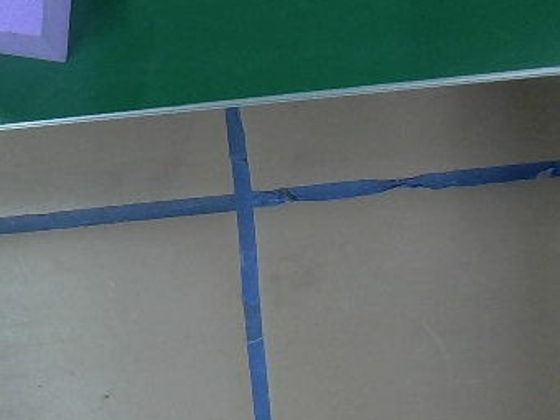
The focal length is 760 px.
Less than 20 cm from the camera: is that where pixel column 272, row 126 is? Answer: Nope
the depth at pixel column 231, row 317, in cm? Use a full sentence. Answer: The depth of pixel column 231, row 317 is 45.6 cm.
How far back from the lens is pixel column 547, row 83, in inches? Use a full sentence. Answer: The z-distance from the camera to pixel column 547, row 83 is 18.5 in.
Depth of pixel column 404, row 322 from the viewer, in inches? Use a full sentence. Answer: The range from the camera to pixel column 404, row 322 is 18.4 in.
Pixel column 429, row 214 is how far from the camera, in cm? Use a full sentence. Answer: In this image, the depth of pixel column 429, row 214 is roughly 46.6 cm.
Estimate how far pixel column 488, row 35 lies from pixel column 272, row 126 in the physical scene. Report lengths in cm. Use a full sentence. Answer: The actual distance between pixel column 272, row 126 and pixel column 488, row 35 is close to 12.9 cm.
